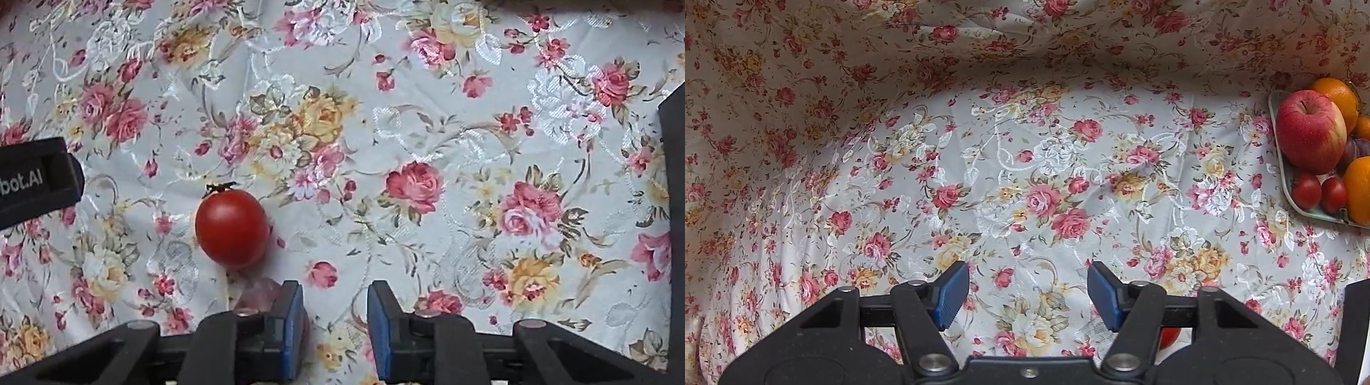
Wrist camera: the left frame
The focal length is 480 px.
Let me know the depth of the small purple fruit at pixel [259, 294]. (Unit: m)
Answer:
0.198
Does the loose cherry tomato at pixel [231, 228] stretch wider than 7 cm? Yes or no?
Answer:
No
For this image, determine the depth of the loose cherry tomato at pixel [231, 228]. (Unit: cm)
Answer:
20.4
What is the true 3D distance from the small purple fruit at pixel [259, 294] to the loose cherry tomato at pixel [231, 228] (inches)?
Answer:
1.2
